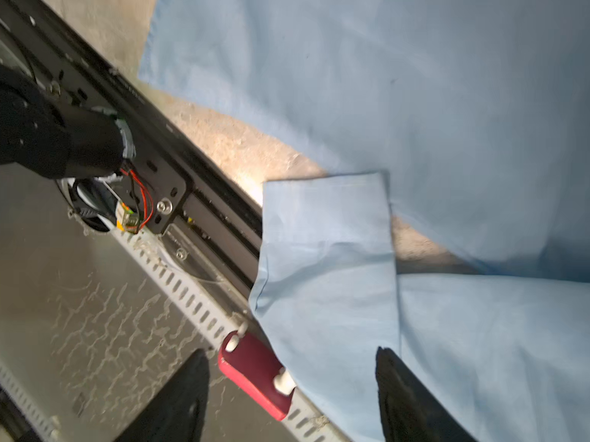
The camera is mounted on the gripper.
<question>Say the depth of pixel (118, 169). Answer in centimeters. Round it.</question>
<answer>25cm</answer>
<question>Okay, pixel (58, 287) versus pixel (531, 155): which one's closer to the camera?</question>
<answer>Pixel (531, 155)</answer>
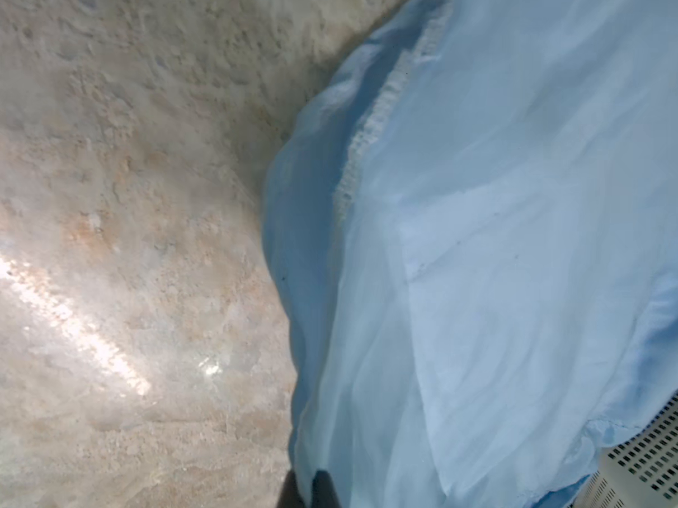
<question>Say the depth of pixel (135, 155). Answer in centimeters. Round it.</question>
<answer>11cm</answer>
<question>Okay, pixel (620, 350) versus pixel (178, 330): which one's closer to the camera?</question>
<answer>Pixel (178, 330)</answer>
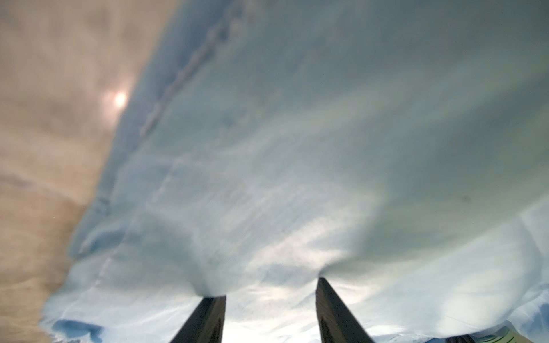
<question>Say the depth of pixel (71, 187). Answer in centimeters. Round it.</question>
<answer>5cm</answer>
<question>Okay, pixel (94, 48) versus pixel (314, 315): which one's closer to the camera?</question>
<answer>Pixel (94, 48)</answer>
